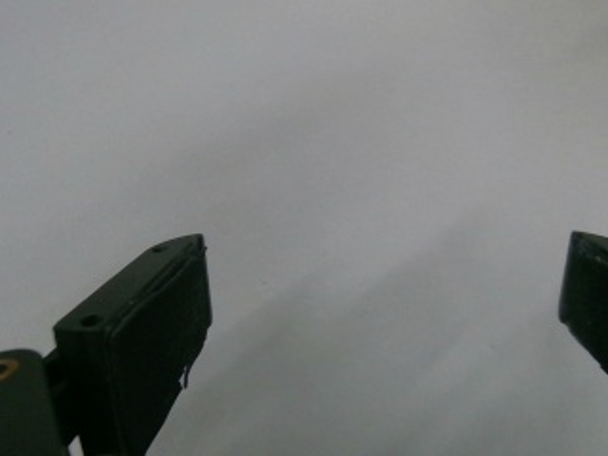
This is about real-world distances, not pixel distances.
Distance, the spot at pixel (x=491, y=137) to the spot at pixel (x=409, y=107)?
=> I'd say 3.3cm.
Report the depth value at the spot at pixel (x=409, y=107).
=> The spot at pixel (x=409, y=107) sits about 15.7cm away.
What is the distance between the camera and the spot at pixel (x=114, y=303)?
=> Approximately 6.8cm.
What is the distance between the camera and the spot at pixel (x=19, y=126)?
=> Roughly 16.9cm from the viewpoint.
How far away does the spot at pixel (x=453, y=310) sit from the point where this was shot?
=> Somewhere near 12.2cm.
